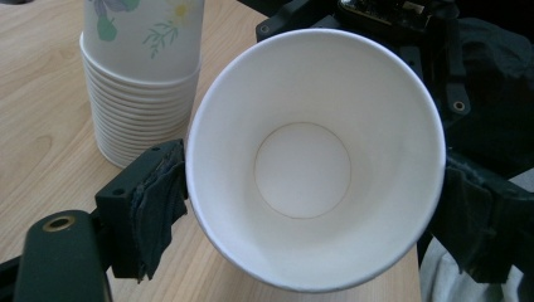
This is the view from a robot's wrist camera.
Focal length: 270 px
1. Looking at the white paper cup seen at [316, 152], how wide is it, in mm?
Side to side, the width of the white paper cup seen at [316, 152] is about 73 mm.
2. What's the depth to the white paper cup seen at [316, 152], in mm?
In this image, the depth of the white paper cup seen at [316, 152] is roughly 124 mm.
